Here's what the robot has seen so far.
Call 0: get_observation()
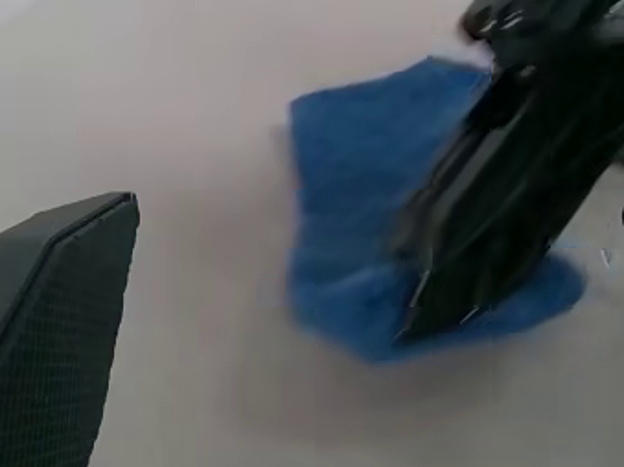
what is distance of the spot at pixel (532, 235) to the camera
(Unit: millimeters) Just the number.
176
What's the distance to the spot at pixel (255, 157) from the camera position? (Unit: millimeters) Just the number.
268
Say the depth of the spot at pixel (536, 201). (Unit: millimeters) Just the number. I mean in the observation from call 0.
171
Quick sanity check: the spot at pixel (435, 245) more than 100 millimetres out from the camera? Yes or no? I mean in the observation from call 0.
Yes
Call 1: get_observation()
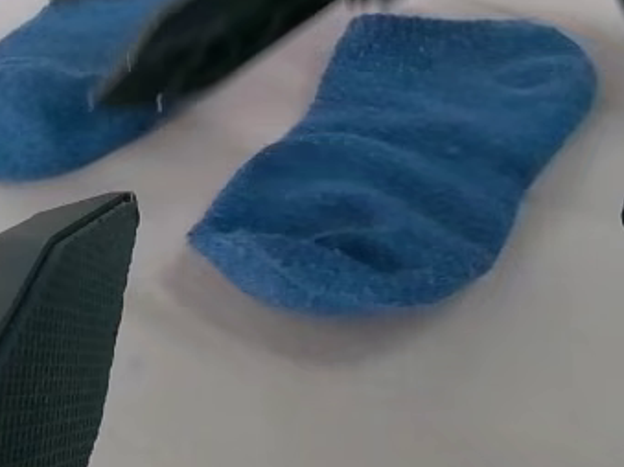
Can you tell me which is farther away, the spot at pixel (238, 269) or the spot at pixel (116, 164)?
spot at pixel (116, 164)
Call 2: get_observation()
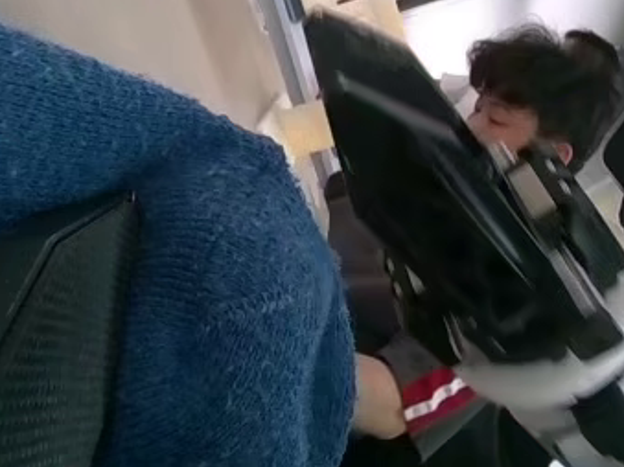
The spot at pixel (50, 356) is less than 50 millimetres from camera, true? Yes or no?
No
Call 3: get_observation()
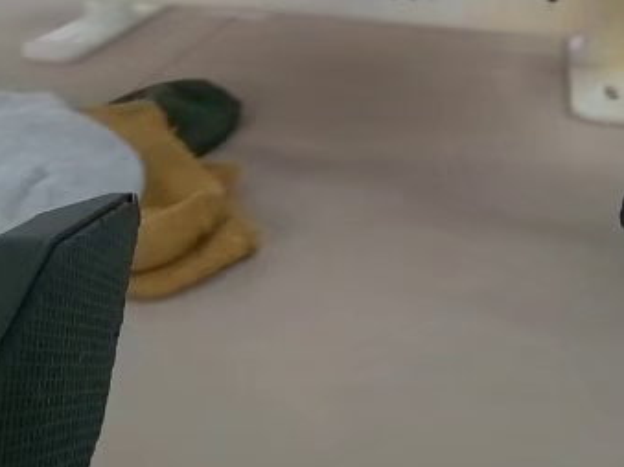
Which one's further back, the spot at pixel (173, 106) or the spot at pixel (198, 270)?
spot at pixel (173, 106)
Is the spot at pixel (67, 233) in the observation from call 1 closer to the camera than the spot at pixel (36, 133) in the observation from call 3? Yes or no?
Yes
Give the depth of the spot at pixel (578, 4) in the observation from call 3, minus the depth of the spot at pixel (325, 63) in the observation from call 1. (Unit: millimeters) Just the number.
80
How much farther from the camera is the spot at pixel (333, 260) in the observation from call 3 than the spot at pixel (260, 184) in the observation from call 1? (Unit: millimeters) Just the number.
94
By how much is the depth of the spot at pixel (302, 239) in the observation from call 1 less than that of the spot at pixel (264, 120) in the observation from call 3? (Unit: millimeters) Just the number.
247
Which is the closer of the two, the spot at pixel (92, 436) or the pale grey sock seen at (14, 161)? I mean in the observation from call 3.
spot at pixel (92, 436)
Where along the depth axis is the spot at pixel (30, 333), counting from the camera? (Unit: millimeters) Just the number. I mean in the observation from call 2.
67
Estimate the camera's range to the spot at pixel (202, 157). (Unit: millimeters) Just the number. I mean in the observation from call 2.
101
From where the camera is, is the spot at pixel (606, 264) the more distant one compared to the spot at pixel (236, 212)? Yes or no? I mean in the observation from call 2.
Yes
